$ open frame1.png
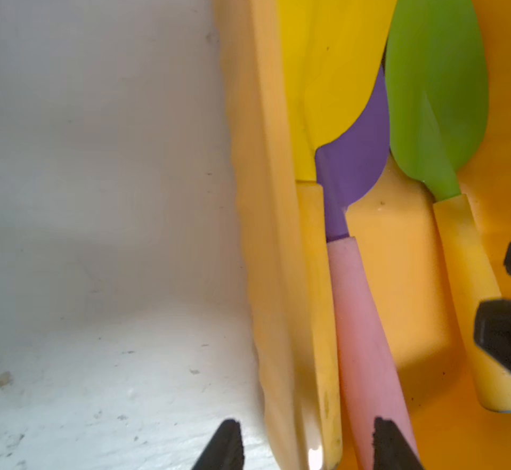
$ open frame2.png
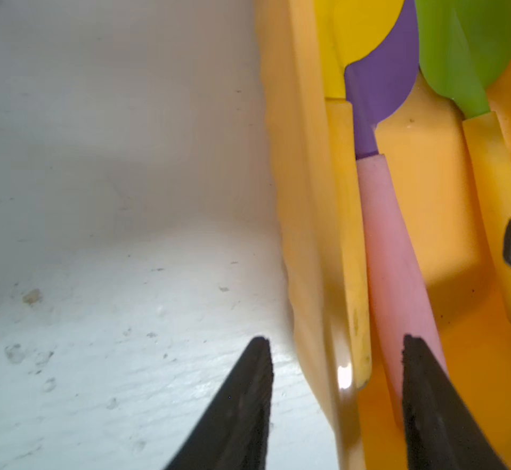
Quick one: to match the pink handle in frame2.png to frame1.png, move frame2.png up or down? down
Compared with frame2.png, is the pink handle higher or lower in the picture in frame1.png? lower
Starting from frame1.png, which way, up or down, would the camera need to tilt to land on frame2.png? down
